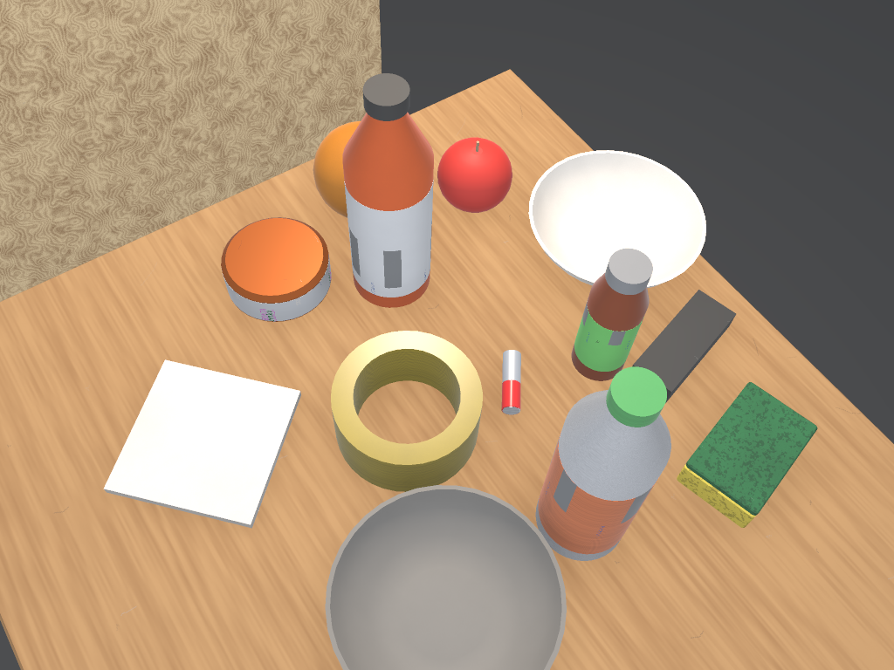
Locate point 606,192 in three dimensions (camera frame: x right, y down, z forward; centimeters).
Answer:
(14.1, -12.6, 77.5)

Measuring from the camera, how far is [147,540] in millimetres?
606

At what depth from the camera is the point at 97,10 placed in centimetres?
86.5

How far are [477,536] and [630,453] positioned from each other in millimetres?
161

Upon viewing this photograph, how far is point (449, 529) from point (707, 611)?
18.3 cm

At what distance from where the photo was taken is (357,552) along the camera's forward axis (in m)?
0.581

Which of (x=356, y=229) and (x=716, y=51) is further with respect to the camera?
(x=716, y=51)

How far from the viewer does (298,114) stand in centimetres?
113.2

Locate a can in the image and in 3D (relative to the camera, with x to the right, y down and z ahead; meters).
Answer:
[277, 269], at (-0.133, -0.052, 0.689)

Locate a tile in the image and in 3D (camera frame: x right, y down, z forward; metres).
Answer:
[205, 443], at (-0.176, 0.079, 0.639)

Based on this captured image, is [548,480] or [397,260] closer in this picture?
[548,480]

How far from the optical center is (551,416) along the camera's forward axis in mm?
668

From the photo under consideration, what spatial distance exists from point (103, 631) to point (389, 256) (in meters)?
0.322

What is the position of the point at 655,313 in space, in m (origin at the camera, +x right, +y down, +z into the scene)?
(0.171, -0.018, 0.722)

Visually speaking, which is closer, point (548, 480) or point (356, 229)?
point (548, 480)

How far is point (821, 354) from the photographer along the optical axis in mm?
1506

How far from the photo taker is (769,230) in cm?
164.8

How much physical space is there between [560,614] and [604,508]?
0.082 m

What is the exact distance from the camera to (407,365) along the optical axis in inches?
26.02
